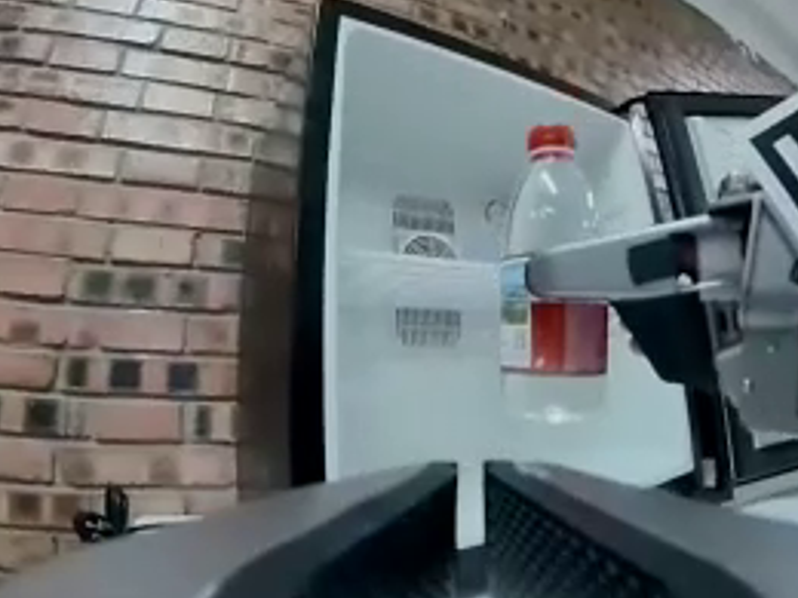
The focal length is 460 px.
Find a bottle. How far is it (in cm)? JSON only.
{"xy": [550, 345], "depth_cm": 23.8}
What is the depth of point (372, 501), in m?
0.087
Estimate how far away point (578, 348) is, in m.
0.237
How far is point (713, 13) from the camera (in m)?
2.025
